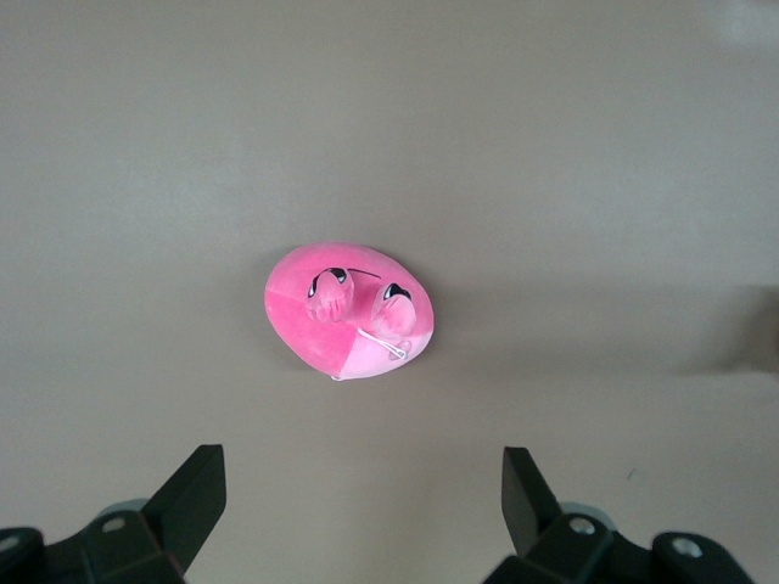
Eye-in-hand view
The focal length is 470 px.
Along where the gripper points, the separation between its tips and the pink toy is 297 millimeters.
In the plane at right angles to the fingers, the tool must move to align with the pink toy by 37 millimeters to the left and 29 millimeters up.
